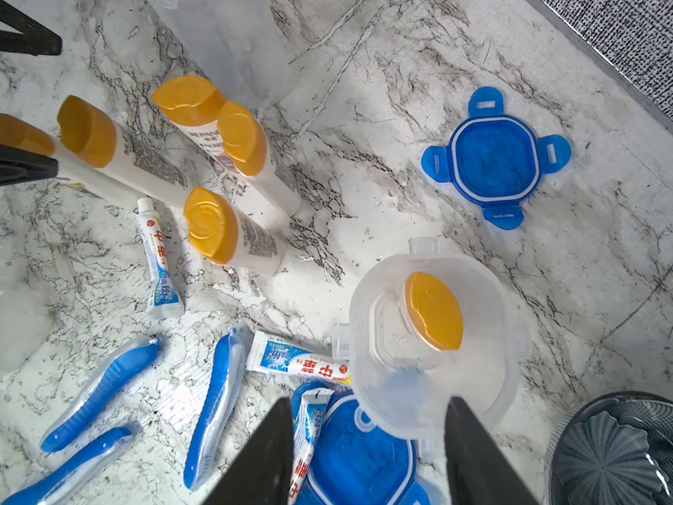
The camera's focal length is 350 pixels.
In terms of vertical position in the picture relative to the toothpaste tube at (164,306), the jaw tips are further down.
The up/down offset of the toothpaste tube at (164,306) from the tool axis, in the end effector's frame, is 0.101 m down.
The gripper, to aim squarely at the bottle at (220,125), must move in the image up.
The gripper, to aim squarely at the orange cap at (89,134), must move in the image up.
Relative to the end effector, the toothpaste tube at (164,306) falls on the left.
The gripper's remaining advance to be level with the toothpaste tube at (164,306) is 0.168 m.
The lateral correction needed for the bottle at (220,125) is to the left.
